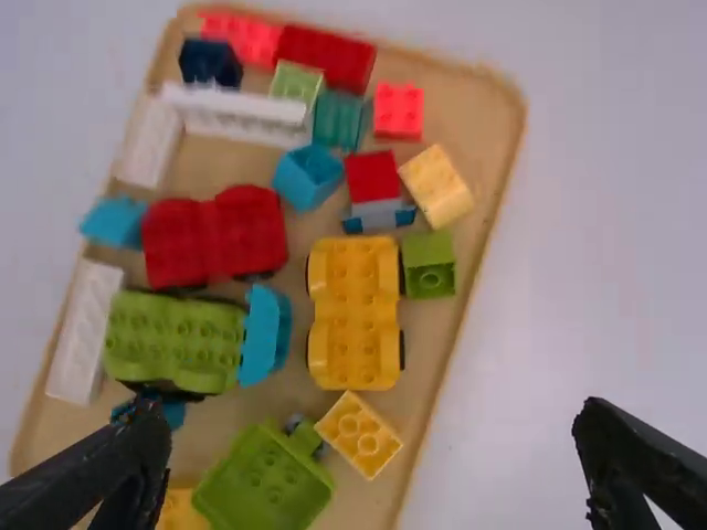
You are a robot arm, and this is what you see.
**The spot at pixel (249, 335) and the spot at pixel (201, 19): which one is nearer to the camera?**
The spot at pixel (249, 335).

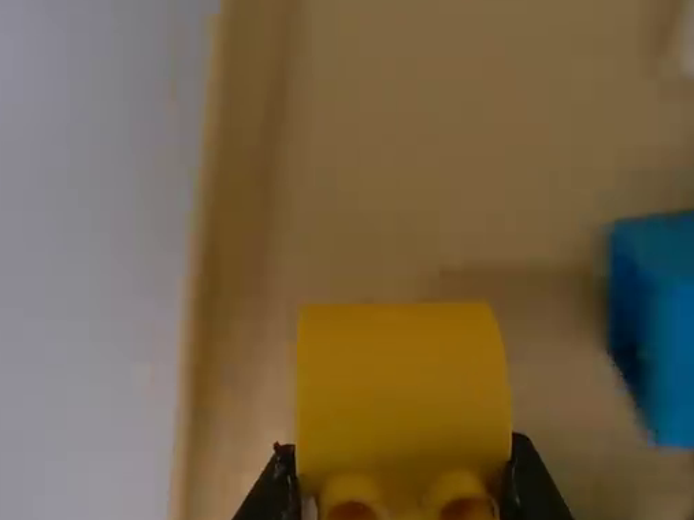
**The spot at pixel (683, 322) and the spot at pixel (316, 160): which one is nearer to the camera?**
The spot at pixel (683, 322).

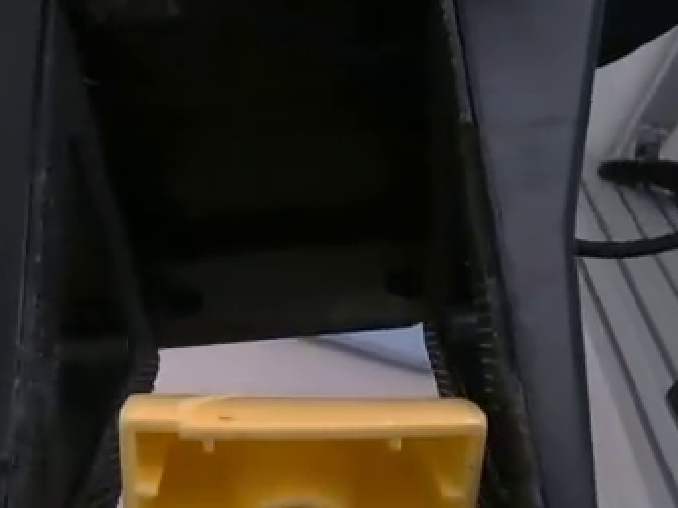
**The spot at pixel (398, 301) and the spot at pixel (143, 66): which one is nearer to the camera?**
The spot at pixel (143, 66).

